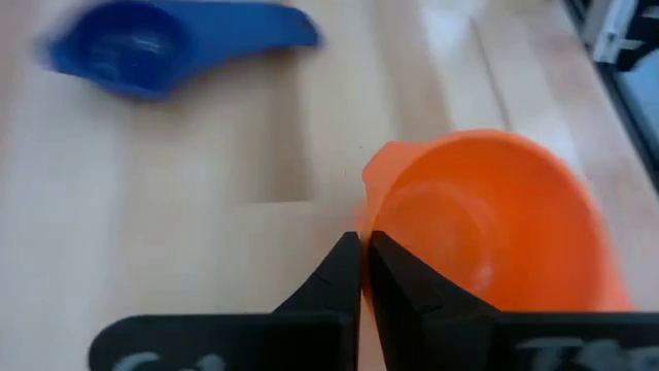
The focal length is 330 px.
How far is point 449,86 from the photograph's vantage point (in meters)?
0.24

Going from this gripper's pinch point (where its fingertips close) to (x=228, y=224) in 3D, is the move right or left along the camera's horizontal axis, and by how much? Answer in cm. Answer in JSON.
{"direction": "left", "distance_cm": 6.0}

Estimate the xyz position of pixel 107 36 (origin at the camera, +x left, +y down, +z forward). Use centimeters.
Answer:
(10.7, -7.2, 15.7)

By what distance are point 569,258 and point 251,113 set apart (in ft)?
0.53

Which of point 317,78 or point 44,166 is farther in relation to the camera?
point 317,78

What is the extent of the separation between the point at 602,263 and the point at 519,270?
2.7cm

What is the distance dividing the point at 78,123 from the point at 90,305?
8.8 cm

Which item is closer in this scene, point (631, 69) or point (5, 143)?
point (5, 143)

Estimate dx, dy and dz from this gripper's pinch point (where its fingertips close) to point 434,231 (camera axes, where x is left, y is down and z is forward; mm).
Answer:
(-31, -2, 26)

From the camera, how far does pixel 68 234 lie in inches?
5.53

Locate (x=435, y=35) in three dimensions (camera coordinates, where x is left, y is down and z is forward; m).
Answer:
(-0.079, -0.119, 0.257)

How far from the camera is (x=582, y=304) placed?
0.11 meters

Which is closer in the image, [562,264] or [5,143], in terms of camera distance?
[562,264]

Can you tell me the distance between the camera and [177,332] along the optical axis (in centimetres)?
3.6

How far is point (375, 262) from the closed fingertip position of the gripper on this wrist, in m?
0.02

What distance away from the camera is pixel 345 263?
8.1cm

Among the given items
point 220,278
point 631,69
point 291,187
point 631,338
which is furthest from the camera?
point 631,69

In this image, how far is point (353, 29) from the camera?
23.7 centimetres

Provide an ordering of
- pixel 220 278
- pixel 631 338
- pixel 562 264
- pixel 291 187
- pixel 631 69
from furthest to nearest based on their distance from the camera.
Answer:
pixel 631 69, pixel 291 187, pixel 220 278, pixel 562 264, pixel 631 338

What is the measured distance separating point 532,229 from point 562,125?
0.514 feet

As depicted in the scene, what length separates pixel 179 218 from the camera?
154 mm

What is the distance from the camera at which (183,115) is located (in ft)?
0.58

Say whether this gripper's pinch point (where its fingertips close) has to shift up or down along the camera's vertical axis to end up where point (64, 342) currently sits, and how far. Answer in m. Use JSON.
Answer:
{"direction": "down", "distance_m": 0.039}

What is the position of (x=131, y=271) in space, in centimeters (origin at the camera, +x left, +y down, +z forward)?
(8.5, 3.5, 14.1)

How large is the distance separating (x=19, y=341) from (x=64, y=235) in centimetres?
4.1

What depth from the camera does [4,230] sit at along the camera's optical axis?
0.445ft

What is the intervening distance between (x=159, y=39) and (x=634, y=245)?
0.31 meters
